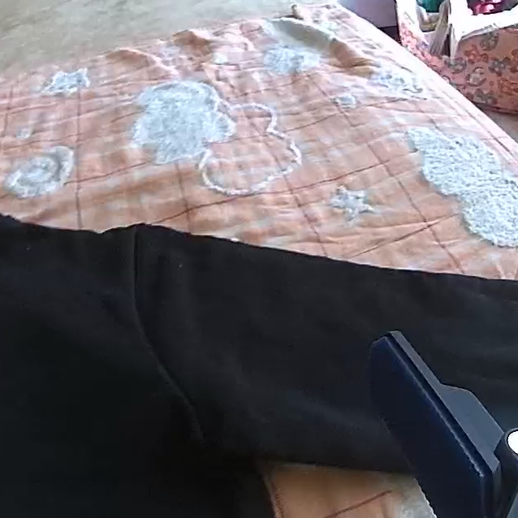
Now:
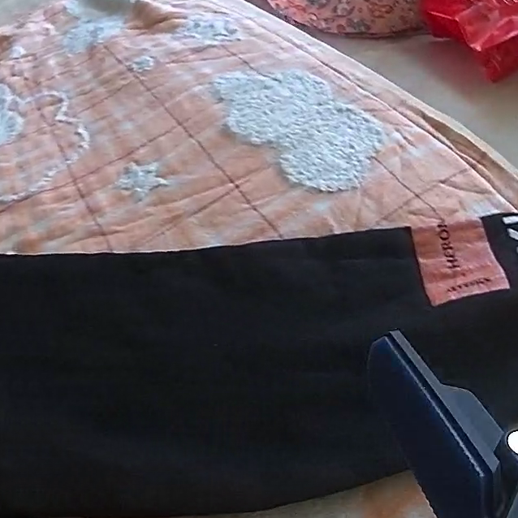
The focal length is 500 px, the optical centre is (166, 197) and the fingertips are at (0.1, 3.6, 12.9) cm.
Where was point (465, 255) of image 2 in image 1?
out of view
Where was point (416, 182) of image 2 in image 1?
out of view
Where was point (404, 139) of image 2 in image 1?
out of view
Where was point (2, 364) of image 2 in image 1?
[231, 332]
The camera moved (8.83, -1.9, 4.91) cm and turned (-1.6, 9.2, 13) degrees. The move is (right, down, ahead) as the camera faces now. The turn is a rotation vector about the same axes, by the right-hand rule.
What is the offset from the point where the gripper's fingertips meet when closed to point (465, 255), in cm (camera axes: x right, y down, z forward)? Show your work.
Match in image 1: out of view, so can't triangulate
Estimated depth ≈ 21.6 cm
Right of the camera ≈ 14.9 cm
Down from the camera ≈ 2.9 cm
From the fingertips = (right, down, depth) - fingertips = (14.9, 2.9, 21.6) - (0.1, 3.6, 12.9) = (14.8, -0.7, 8.7) cm
Would closing now pinch that exact spot? no
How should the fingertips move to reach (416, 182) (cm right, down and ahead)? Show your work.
Match in image 1: out of view, so can't triangulate
Estimated depth ≈ 25.8 cm
Right of the camera ≈ 14.1 cm
Down from the camera ≈ -0.9 cm
From the fingertips = (right, down, depth) - fingertips = (14.1, -0.9, 25.8) - (0.1, 3.6, 12.9) = (14.0, -4.5, 12.9) cm
Would closing now pinch that exact spot? no
